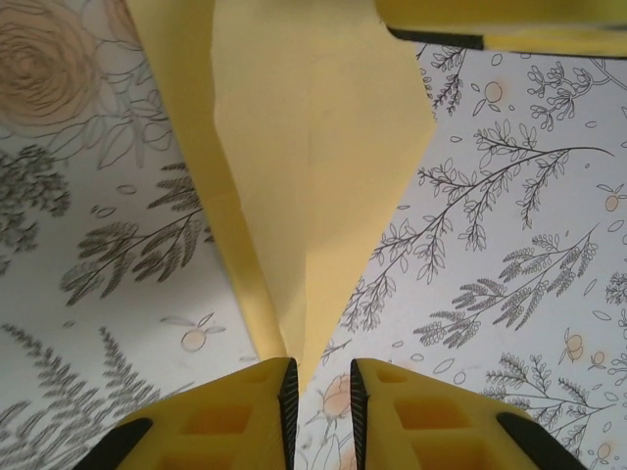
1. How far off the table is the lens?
roughly 14.2 cm
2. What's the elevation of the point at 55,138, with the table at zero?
roughly 0.0 cm
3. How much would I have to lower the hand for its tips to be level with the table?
roughly 5.6 cm
